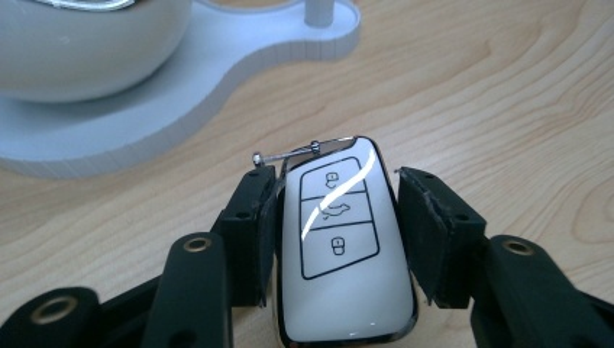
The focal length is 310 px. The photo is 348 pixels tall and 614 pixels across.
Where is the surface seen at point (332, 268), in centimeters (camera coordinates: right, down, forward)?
(0.7, 2.6, 8.6)

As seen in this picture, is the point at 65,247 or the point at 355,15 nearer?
the point at 65,247

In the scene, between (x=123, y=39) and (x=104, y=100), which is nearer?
(x=123, y=39)

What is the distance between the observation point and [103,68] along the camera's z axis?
145 millimetres

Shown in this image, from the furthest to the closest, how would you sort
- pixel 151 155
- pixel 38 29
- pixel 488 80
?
1. pixel 488 80
2. pixel 151 155
3. pixel 38 29

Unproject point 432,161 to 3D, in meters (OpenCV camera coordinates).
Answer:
(0.068, -0.006, 0.167)

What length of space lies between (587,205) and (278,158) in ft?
0.505

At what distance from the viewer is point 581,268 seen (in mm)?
134

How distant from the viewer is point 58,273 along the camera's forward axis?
138 millimetres

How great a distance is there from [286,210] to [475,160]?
0.393 feet

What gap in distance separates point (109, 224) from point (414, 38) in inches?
8.96

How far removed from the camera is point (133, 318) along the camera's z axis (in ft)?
0.207

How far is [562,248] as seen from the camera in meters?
0.139

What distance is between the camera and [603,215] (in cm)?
14.8

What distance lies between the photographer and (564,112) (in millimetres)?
185

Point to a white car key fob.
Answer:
[341, 245]

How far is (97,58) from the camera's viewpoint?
139 millimetres

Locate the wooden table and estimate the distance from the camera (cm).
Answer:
(507, 109), 18.7 cm
